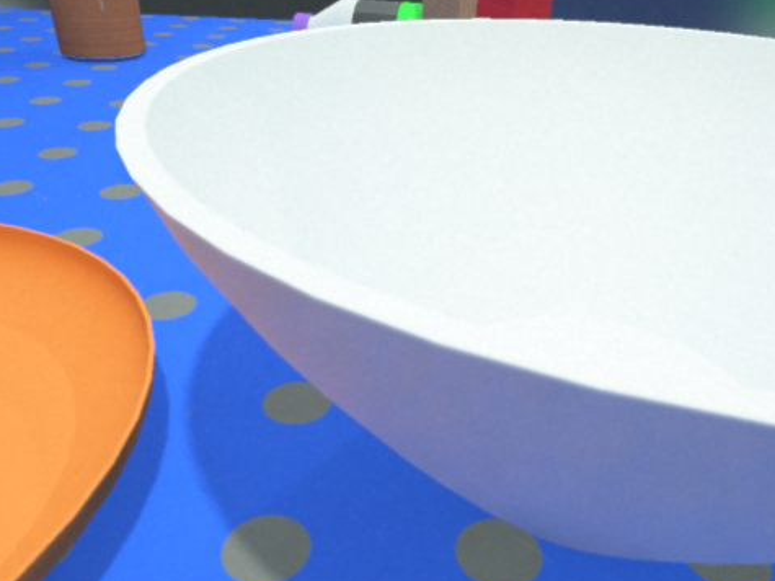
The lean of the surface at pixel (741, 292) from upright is 39 deg.
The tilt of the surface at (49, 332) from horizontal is 25 deg.
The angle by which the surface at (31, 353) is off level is 0 deg.
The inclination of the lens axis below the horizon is 29 deg.
